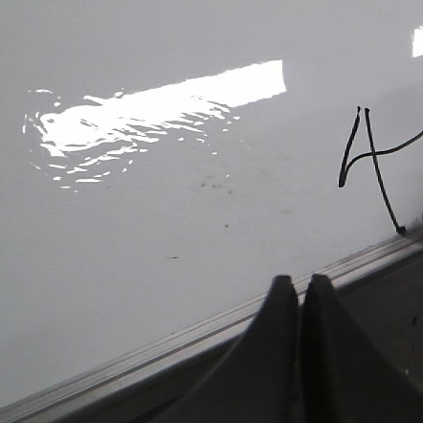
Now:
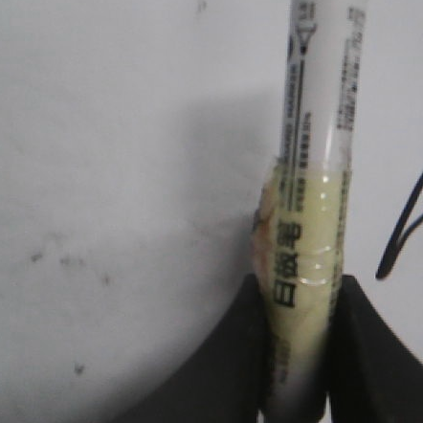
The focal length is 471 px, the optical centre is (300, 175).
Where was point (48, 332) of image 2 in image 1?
[212, 212]
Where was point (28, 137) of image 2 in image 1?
[193, 142]
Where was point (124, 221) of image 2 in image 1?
[232, 169]
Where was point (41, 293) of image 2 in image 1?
[207, 197]
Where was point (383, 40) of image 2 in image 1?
[316, 93]
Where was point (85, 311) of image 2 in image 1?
[224, 204]
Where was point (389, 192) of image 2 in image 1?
[335, 152]
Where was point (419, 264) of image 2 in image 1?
[357, 181]
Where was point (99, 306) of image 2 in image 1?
[229, 202]
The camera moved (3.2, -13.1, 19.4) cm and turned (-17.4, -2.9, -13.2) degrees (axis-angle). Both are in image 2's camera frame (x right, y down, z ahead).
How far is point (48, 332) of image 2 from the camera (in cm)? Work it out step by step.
Same point in image 1: (212, 212)
Lens distortion: small
With the camera's turn undone = (212, 212) rotated by (17.4, 2.9, 13.2) degrees = (245, 50)
Parallax in y = 50 - 332 = -282 px
Pixels from centre = 50 - 175 = -125 px
Depth = (focal length * move down - pixels from centre * move ahead) / parallax = (471 * (-13.1) - (-125) * 19.4) / (-282) = (-6170.1 - (-2425)) / (-282) = -3745.1 / (-282) = 13.3 cm
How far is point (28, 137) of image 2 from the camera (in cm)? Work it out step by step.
Same point in image 1: (193, 142)
Lens distortion: small
With the camera's turn undone = (193, 142) rotated by (17.4, 2.9, 13.2) degrees = (239, -31)
Parallax in x = 239 - 28 = 211 px
Pixels from centre = 239 - 300 = -61 px
Depth = (focal length * move right - pixels from centre * move ahead) / parallax = (471 * 3.2 - (-61) * 19.4) / 211 = (1507.2 - (-1183.4)) / 211 = 2690.6 / 211 = 12.8 cm
